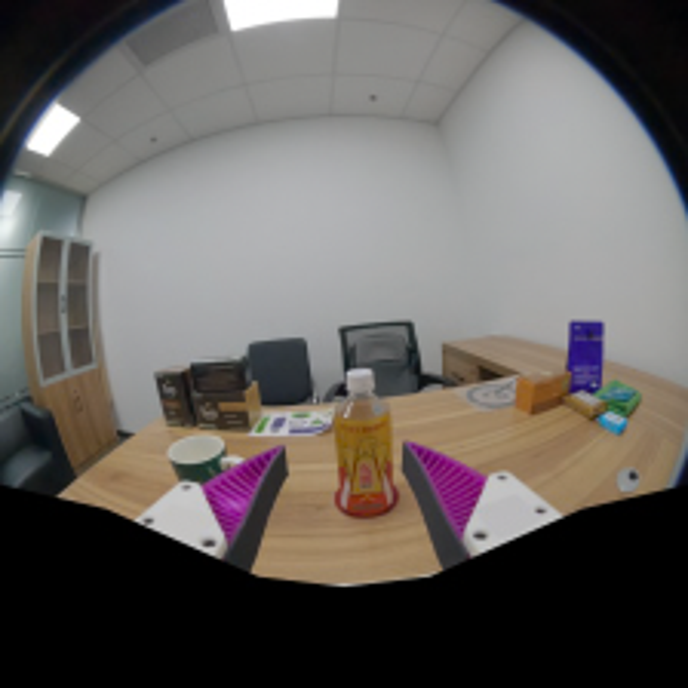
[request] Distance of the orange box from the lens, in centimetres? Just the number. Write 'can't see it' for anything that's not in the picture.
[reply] 46.8
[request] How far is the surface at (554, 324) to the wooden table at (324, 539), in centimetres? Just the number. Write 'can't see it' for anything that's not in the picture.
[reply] 137.0
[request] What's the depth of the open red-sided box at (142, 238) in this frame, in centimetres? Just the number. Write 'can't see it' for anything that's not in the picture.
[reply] can't see it
